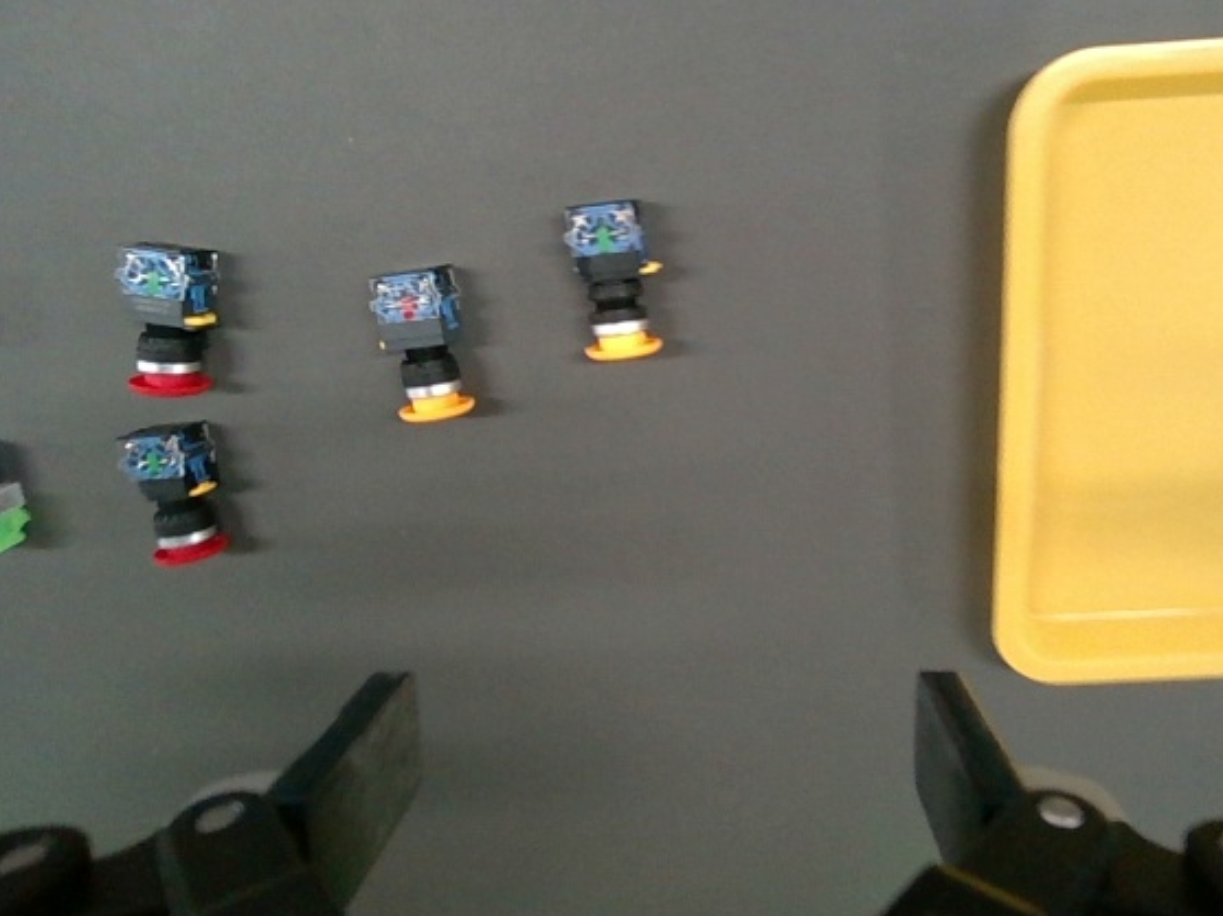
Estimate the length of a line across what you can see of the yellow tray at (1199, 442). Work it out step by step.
Actual size ≈ 33.5 cm
Edges: (1198, 42), (1198, 675)
Size in pixels = 675 − 42 = 633 px
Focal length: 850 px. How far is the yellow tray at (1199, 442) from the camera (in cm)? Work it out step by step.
Distance = focal length × actual size ÷ size in pixels = 850 × 33.5 ÷ 633 = 45.0 cm
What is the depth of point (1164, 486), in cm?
46.7
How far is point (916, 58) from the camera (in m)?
0.41
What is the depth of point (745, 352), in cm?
46.0
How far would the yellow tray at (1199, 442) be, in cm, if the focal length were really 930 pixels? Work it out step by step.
Distance = focal length × actual size ÷ size in pixels = 930 × 33.5 ÷ 633 = 49.2 cm
